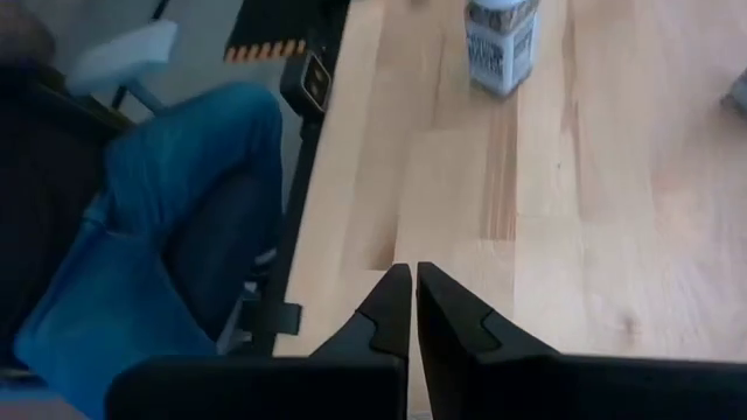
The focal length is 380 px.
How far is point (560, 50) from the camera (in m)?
0.34
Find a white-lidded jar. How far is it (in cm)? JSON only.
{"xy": [502, 21], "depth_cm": 26.0}
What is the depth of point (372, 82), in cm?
38.5
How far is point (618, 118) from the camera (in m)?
0.30
